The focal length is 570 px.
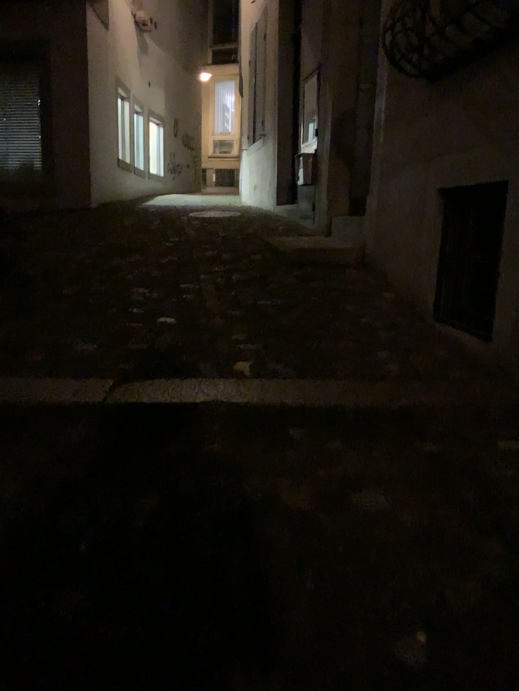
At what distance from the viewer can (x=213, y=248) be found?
4848 mm

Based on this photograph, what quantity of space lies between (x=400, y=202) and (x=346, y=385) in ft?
5.94

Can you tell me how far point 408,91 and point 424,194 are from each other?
720mm

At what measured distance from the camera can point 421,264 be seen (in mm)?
3412

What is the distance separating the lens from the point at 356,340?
2938 millimetres

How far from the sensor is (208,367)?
8.28ft

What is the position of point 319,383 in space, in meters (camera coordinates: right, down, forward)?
(0.25, 0.19, 2.36)

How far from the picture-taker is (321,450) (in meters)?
2.05

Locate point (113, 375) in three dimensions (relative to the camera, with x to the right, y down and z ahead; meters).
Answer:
(-0.60, 0.16, 2.39)

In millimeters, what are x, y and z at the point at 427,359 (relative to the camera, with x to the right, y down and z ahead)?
(807, 101, 2738)

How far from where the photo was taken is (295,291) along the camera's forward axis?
3.72 meters

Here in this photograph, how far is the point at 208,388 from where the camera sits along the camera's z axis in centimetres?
226

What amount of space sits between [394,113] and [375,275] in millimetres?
1102

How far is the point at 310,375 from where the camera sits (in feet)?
8.17

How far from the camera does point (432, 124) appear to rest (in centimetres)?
322
